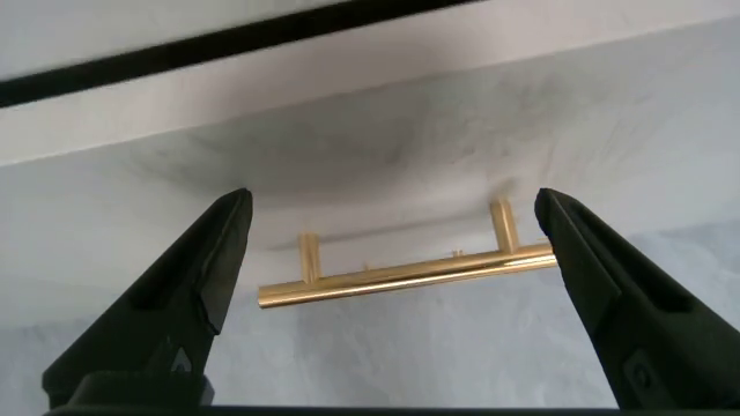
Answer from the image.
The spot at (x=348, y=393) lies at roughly 24.0 inches from the camera.
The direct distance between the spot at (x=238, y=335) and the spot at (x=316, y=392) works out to 6.9 inches.
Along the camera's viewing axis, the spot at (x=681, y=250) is 22.6 inches out.
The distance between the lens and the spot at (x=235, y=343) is 26.4 inches.
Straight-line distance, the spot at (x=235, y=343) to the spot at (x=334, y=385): 7.7 inches.
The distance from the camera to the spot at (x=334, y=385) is 24.3 inches.
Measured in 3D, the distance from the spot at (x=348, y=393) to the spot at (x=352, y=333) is 3.7 inches.
